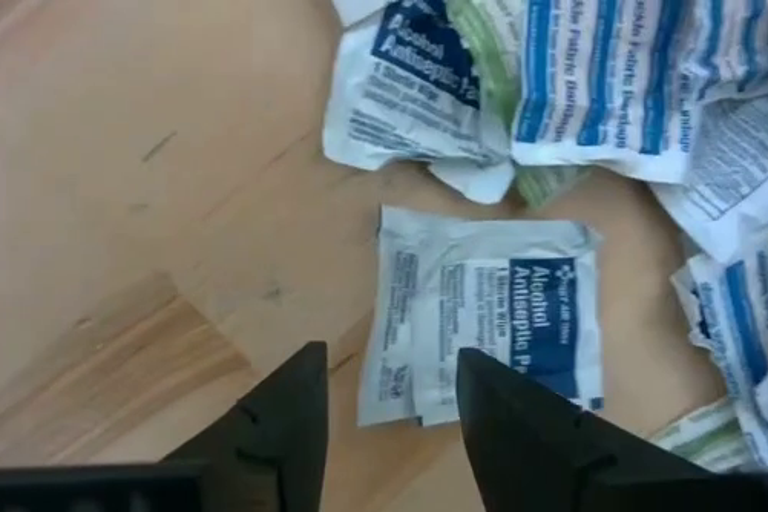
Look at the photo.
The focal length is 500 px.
[request] Along the image's horizontal, which way should someone push the alcohol pad packet @ (756, 170) to move it toward the blue-printed alcohol wipe packet @ (405, 112), right or left?
[reply] Left.
[request] To wedge a folded napkin into the gap between the alcohol pad packet @ (756, 170) and the blue-printed alcohol wipe packet @ (405, 112), which side of the alcohol pad packet @ (756, 170) should it go against, from the camera's view: left or right?
[reply] Left.
